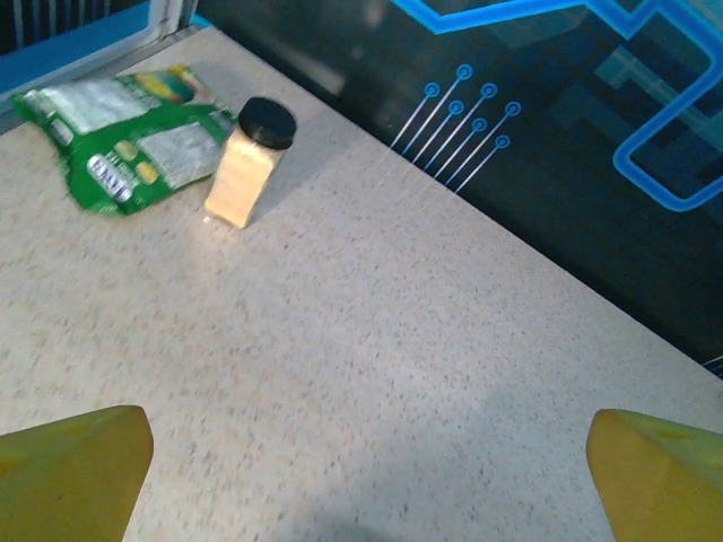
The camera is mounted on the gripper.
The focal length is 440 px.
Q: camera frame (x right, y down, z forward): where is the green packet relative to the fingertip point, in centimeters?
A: -19.0, -14.2, 25.6
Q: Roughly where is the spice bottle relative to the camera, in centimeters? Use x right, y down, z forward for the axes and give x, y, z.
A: -8.2, -7.9, 32.7
